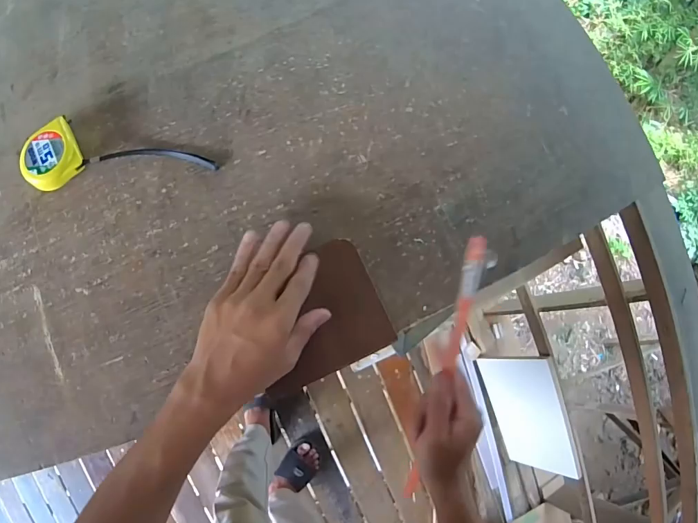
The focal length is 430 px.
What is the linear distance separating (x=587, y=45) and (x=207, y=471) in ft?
4.347

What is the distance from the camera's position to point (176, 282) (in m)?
0.378

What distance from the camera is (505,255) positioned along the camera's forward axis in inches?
17.25

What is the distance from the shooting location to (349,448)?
1126mm

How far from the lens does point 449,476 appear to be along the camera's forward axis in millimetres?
343

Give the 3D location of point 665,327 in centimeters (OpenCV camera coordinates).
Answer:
(55.5, 12.0, 58.8)

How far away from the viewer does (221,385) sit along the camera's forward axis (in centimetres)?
30.5

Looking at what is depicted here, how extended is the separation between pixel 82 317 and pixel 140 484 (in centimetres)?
17.9

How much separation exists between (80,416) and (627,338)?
2.920ft

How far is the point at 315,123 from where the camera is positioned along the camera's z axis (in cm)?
42.9

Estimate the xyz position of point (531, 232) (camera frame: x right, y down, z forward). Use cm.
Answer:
(20.7, -3.2, 45.1)

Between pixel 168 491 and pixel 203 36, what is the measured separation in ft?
1.536

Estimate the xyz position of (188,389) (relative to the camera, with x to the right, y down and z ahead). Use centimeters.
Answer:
(-12.4, 10.1, 30.6)

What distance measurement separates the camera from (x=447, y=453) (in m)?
0.344

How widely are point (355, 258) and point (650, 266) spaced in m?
0.543

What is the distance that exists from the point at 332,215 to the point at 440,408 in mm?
210

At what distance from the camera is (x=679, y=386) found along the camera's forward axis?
0.575m

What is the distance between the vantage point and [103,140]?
38.5 centimetres
